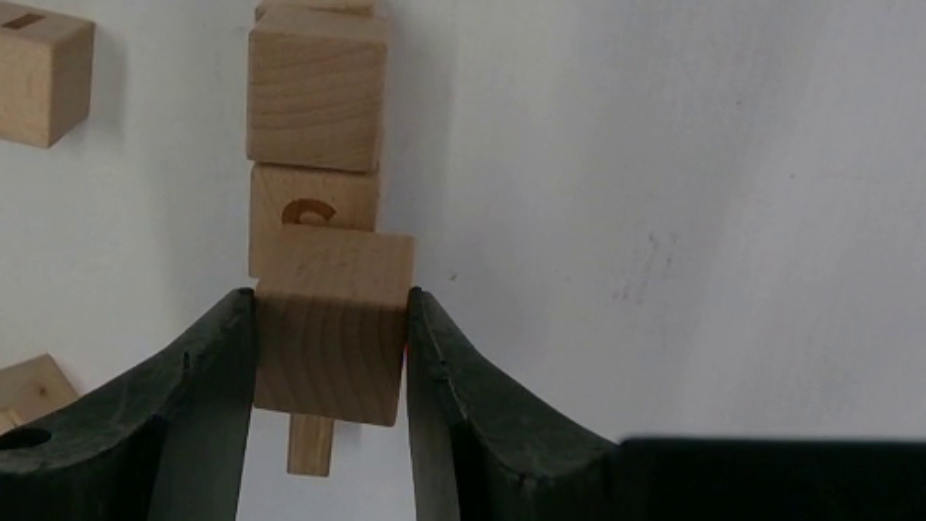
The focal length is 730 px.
If a grayscale depth render shows close things white and distant things black, which would be whiter, the plain wood block at column 21, row 393 or the plain wooden block at column 315, row 61? The plain wooden block
Pulling the plain wooden block at column 315, row 61 to centre it in the picture: is the leading edge its right or left side? Right
In standard pixel coordinates, does the plain wood block at column 21, row 393 have a smaller x-coordinate than the plain wooden block at column 315, row 61? Yes
Which side of the frame should the arm head for if it wants to avoid the plain wood block at column 21, row 393: left or right? Right
If you convert top-origin pixel y to y-up coordinates using y' = height - y, which has the smaller y', the plain wood block at column 21, row 393 or the plain wooden block at column 315, row 61? The plain wood block
